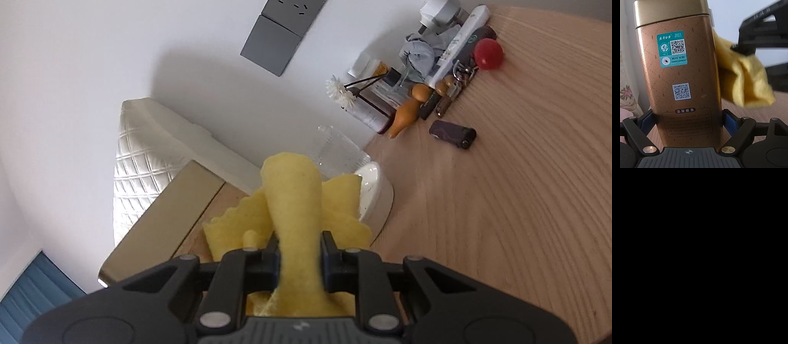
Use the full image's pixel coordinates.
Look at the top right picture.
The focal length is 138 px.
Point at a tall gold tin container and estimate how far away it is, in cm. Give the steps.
Location: (683, 73)
Edges: (643, 74), (717, 66)
Span in pixels = √((717 - 643)² + (74 - 66)²) = 74 px
Real span ≈ 6.2 cm
Depth = focal length × real span / span in pixels = 138 × 6.2 / 74 = 11.6 cm
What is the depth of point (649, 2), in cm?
9.3
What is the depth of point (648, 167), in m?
0.048
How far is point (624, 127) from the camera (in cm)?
8.3
